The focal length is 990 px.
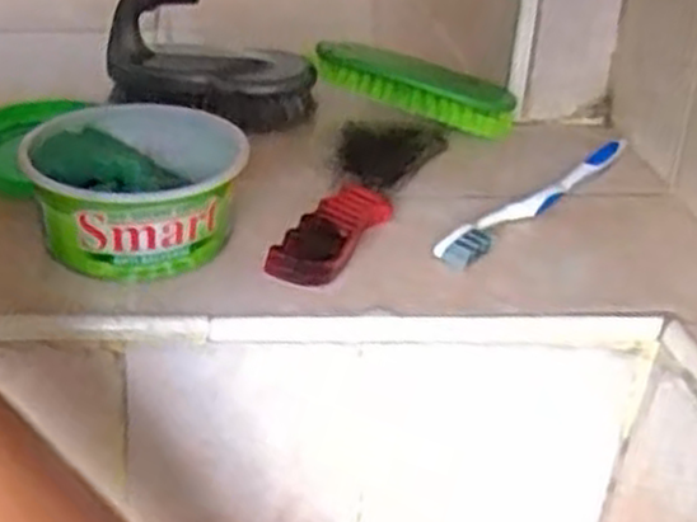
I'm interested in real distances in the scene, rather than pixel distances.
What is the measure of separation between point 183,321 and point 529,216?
0.205 metres

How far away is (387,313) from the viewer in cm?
46.2

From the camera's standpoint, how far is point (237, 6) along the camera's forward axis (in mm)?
1100

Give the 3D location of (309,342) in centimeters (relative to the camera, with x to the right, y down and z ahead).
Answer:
(-1.8, 3.6, 45.2)

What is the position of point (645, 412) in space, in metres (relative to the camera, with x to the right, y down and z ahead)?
(0.127, 0.064, 0.474)

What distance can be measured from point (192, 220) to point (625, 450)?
0.218 meters

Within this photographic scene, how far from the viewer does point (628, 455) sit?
0.473 m

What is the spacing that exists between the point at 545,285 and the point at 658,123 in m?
0.175

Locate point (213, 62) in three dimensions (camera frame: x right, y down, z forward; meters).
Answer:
(-0.090, -0.132, 0.647)

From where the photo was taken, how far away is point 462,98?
24.82 inches

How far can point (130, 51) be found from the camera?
2.075 ft

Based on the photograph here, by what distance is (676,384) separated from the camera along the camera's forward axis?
17.99 inches

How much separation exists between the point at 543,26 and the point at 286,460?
331mm

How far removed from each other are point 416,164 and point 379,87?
6.8 centimetres

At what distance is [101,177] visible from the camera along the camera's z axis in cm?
47.1

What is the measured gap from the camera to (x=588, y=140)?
2.148 ft

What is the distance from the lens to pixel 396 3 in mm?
1079
